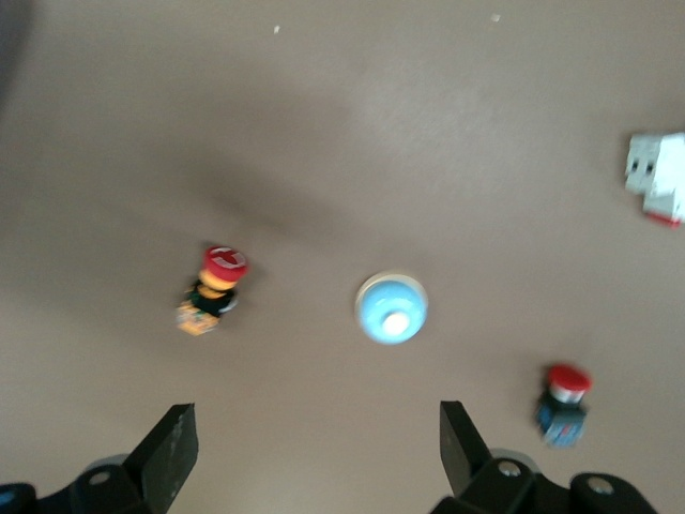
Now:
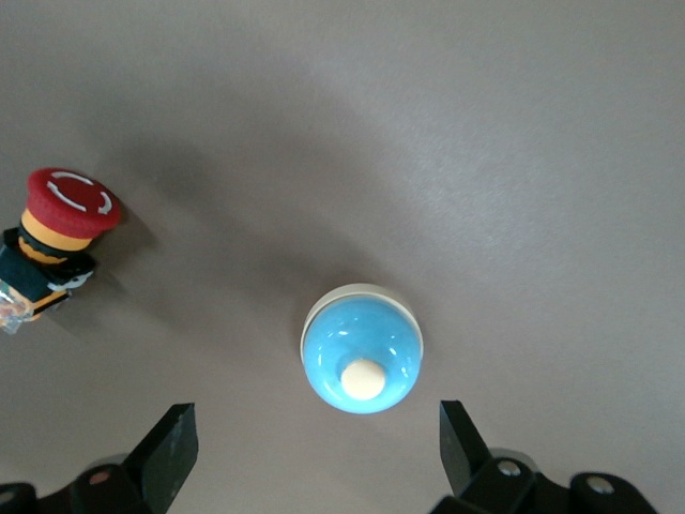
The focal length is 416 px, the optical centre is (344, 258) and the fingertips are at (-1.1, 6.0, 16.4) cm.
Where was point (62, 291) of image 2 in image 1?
[225, 311]
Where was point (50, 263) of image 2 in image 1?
[217, 297]
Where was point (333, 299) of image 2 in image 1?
[370, 284]
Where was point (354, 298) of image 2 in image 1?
[382, 282]
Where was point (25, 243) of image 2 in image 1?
[203, 289]
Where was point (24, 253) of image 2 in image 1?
[203, 294]
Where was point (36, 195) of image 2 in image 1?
[209, 264]
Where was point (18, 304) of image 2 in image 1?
[211, 320]
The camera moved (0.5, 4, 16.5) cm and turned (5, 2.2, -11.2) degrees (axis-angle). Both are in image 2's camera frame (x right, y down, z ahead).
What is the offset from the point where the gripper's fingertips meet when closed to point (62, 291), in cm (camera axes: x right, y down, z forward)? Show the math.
Same point in image 1: (225, 311)
Lens distortion: small
Corrected for the turn = (225, 311) rotated by (-5, -2.2, 11.2) degrees = (194, 323)
Disparity in x = 194 - 62 = 132 px
Pixels from centre = 194 - 344 = -150 px
Depth = (focal length * move right - pixels from centre * move ahead) / disparity = (416 * 0.5 - (-150) * 16.5) / 132 = (208 - (-2475)) / 132 = 2683 / 132 = 20.3 cm
Right of the camera ≈ -13.9 cm
Down from the camera ≈ 1.6 cm
Offset = (right, down, depth) - fingertips = (-13.9, 1.6, 20.3) - (-1.1, 6.0, 16.4) = (-12.8, -4.4, 3.9) cm
Is that point where the fingertips would close? no
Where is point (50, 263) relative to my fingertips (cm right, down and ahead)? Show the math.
Same point in image 1: (217, 297)
Lens distortion: small
Corrected for the turn = (217, 297) rotated by (-5, -2.2, 11.2) degrees = (189, 307)
Disparity in x = 189 - 50 = 139 px
Pixels from centre = 189 - 344 = -155 px
Depth = (focal length * move right - pixels from centre * move ahead) / disparity = (416 * 0.5 - (-155) * 16.5) / 139 = (208 - (-2557.5)) / 139 = 2765.5 / 139 = 19.9 cm
Right of the camera ≈ -14.3 cm
Down from the camera ≈ 0.3 cm
Offset = (right, down, depth) - fingertips = (-14.3, 0.3, 19.9) - (-1.1, 6.0, 16.4) = (-13.2, -5.7, 3.5) cm
Is that point where the fingertips would close? no
